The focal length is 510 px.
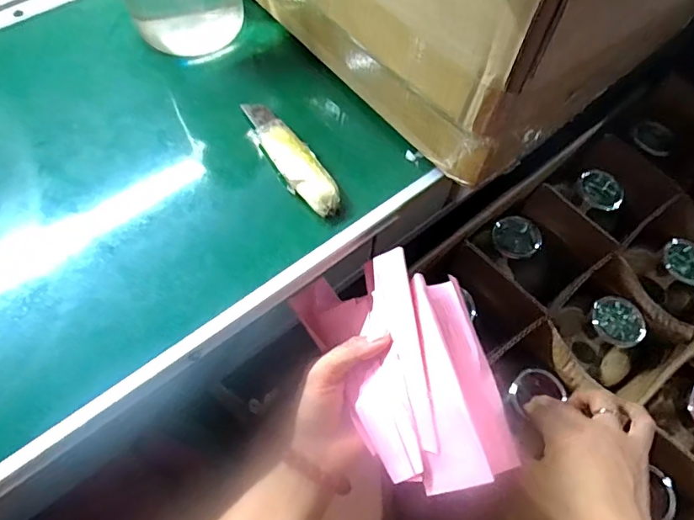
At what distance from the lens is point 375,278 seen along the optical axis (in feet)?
1.177

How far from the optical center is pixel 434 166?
377 mm

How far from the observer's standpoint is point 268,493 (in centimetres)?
33.5

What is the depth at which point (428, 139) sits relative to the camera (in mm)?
356

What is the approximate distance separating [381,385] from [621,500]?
0.593ft

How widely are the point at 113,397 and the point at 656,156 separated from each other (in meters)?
0.614

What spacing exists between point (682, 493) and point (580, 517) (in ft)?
0.621

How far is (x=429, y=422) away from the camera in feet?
1.062

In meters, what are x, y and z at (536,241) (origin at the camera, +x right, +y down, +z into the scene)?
(0.194, -0.019, 0.517)

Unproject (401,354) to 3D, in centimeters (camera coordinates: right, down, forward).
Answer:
(3.7, 6.4, 34.3)

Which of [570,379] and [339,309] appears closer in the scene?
[339,309]

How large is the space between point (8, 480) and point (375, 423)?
218mm

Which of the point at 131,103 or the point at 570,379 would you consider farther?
the point at 570,379

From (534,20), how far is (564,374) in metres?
0.346

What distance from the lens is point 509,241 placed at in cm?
52.2

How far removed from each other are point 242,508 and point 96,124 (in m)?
0.294

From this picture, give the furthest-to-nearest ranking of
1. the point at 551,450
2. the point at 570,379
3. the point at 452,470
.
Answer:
the point at 570,379, the point at 551,450, the point at 452,470

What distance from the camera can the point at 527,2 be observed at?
0.231 meters

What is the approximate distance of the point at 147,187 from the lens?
3.309 feet

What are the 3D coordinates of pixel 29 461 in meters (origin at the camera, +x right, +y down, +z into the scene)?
(-0.173, 0.110, 0.279)

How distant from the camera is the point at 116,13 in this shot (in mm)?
444

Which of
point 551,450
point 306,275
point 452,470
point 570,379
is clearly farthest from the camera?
point 570,379

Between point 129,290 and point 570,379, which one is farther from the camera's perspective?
point 570,379
